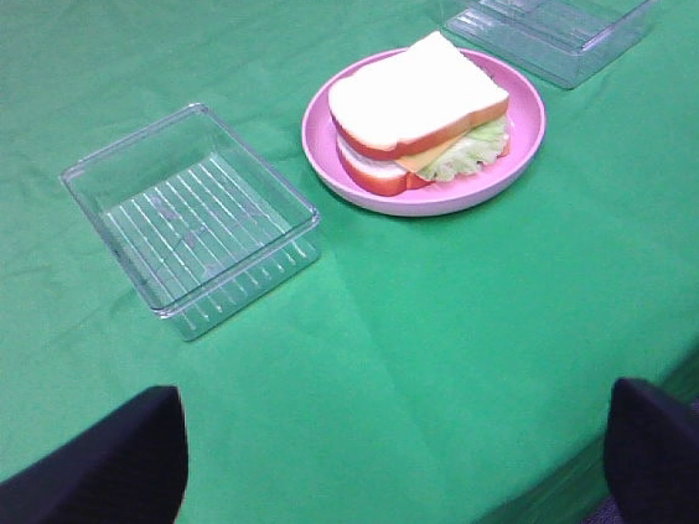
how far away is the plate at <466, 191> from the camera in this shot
48.1 cm from the camera.
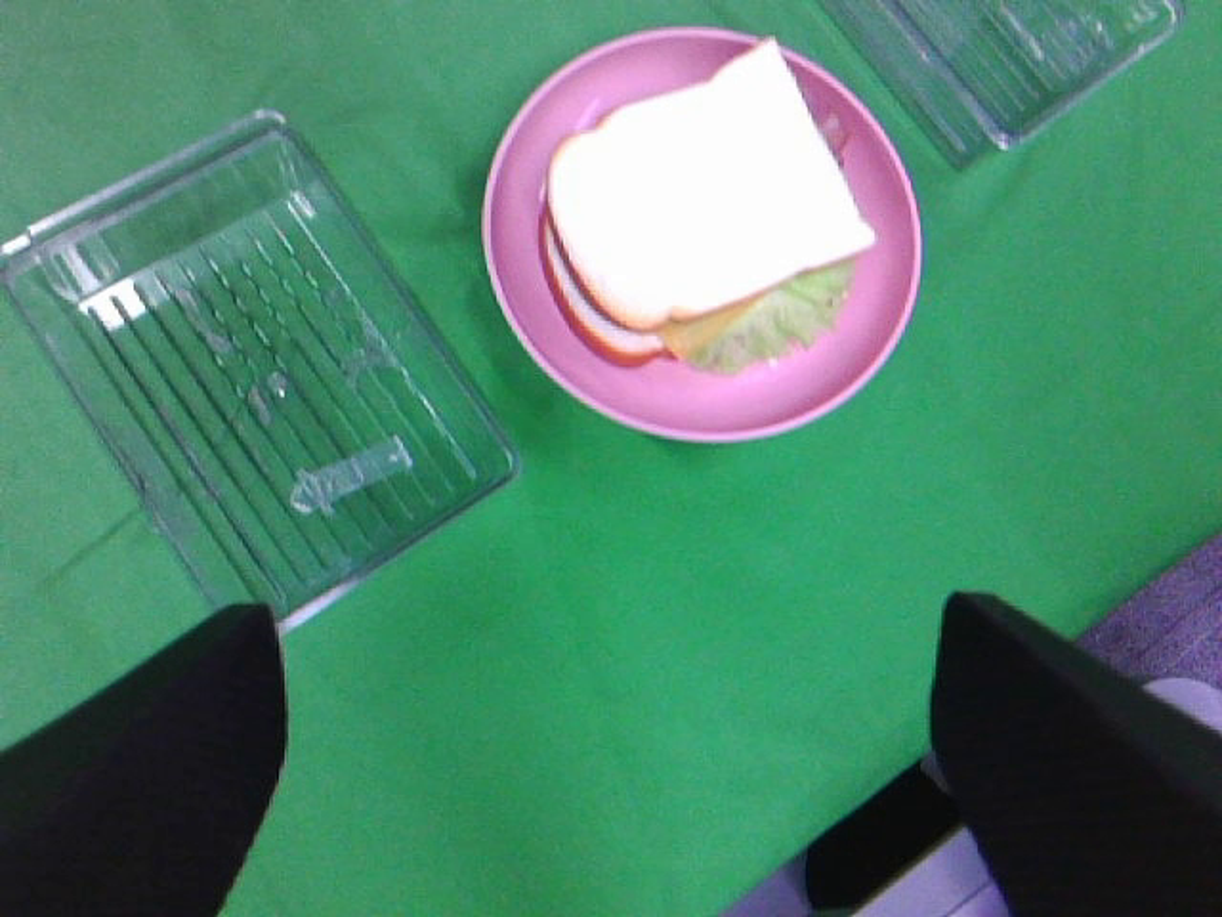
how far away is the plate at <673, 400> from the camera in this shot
44.6 cm from the camera.
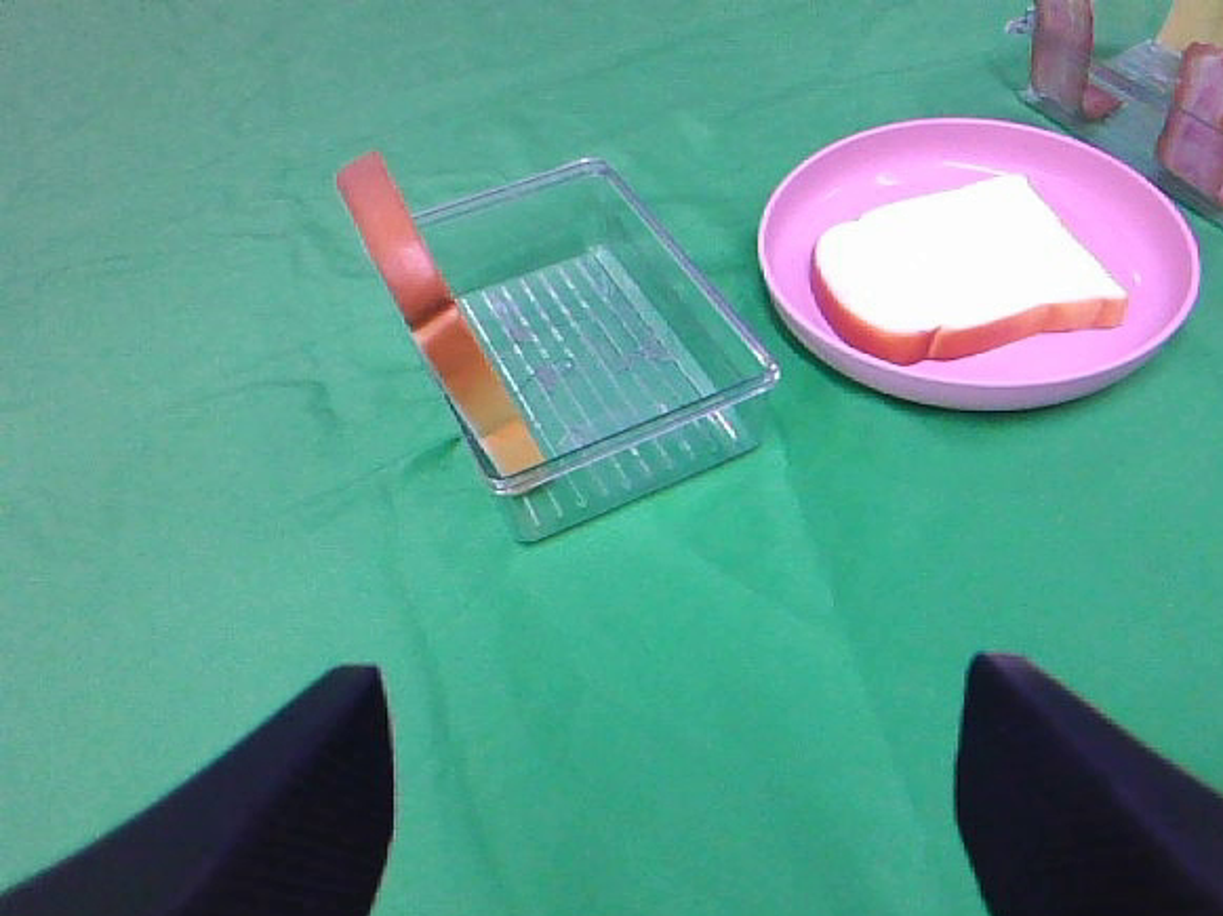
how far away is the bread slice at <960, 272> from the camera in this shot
50.6 cm from the camera.
